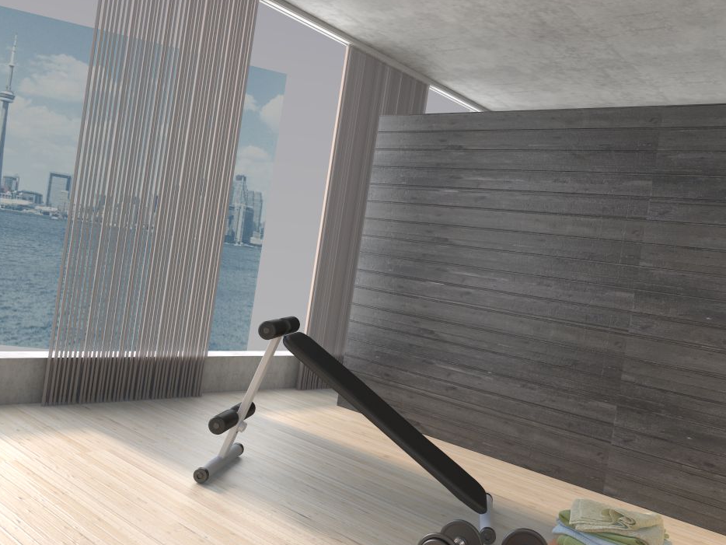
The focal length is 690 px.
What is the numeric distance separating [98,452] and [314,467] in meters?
1.04

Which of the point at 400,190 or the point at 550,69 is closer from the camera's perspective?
the point at 400,190

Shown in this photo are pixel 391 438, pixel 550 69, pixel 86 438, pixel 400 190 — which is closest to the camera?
pixel 391 438

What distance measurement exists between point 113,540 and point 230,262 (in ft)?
105

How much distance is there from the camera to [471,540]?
99.2 inches

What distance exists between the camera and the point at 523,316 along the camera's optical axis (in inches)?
164

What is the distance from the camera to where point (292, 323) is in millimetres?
3267

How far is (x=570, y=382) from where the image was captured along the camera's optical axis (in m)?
3.95

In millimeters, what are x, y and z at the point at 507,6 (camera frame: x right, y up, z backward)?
(894, 1648, -4300)

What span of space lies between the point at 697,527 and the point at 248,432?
2406mm

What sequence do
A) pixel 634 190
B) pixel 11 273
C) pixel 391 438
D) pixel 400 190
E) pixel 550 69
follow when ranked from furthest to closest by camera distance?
pixel 11 273 → pixel 550 69 → pixel 400 190 → pixel 634 190 → pixel 391 438

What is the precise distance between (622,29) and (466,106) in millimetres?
2449

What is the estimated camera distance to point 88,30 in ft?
102

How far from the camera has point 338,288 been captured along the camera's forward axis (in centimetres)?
561

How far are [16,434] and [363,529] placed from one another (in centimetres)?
176

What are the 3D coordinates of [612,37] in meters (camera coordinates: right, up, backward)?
(1.64, 1.54, -4.56)

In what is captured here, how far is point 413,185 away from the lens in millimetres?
4781

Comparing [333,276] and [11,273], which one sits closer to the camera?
[333,276]

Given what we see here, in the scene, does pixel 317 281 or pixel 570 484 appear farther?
pixel 317 281

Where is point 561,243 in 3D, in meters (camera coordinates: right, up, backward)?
(1.16, 0.17, -4.06)

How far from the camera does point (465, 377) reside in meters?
4.39

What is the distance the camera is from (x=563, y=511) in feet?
9.59

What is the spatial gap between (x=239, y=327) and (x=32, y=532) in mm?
32286
